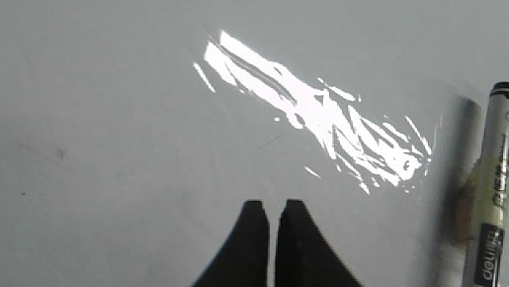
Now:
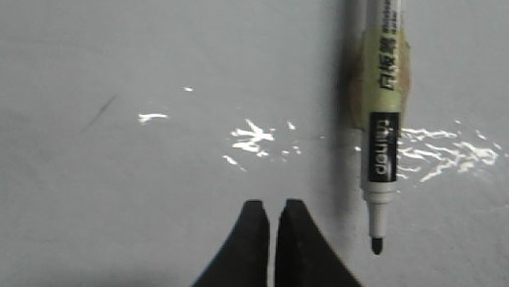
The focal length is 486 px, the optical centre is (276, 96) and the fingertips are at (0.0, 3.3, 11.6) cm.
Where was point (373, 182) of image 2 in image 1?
[478, 285]
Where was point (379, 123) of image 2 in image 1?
[489, 233]
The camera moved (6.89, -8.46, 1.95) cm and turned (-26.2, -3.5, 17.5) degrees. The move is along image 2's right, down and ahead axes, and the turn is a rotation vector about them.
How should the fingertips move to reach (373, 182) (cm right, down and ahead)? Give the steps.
Same point in image 1: (478, 285)
Lens distortion: small
Corrected for the turn = (478, 285) rotated by (26.2, 3.5, -17.5) degrees = (519, -13)
Shift in y = -13 - 182 = -195 px
Pixels from centre = -13 - 96 = -109 px
Depth = (focal length * move down - pixels from centre * move ahead) / shift = (486 * (-8.46) - (-109) * 1.95) / (-195) = (-4111.56 - (-212.55)) / (-195) = -3899.01 / (-195) = 20.0 cm
Right of the camera = (x - centre x) * depth / focal length = (373 - 276) * 20.0 / 486 = 4.0 cm
Down from the camera = (y - centre y) * depth / focal length = (182 - 96) * 20.0 / 486 = 3.5 cm
Offset = (right, down, depth) - fingertips = (4.0, 3.5, 20.0) - (0.0, 3.3, 11.6) = (4.0, 0.2, 8.4) cm
Between the fingers? no
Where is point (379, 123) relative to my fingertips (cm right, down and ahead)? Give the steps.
Same point in image 1: (489, 233)
Lens distortion: small
Corrected for the turn = (489, 233) rotated by (26.2, 3.5, -17.5) degrees = (525, -68)
Shift in y = -68 - 123 = -191 px
Pixels from centre = -68 - 96 = -164 px
Depth = (focal length * move down - pixels from centre * move ahead) / shift = (486 * (-8.46) - (-164) * 1.95) / (-191) = (-4111.56 - (-319.8)) / (-191) = -3791.76 / (-191) = 19.9 cm
Right of the camera = (x - centre x) * depth / focal length = (379 - 276) * 19.9 / 486 = 4.2 cm
Down from the camera = (y - centre y) * depth / focal length = (123 - 96) * 19.9 / 486 = 1.1 cm
Offset = (right, down, depth) - fingertips = (4.2, 1.1, 19.9) - (0.0, 3.3, 11.6) = (4.2, -2.2, 8.3) cm
Between the fingers? no
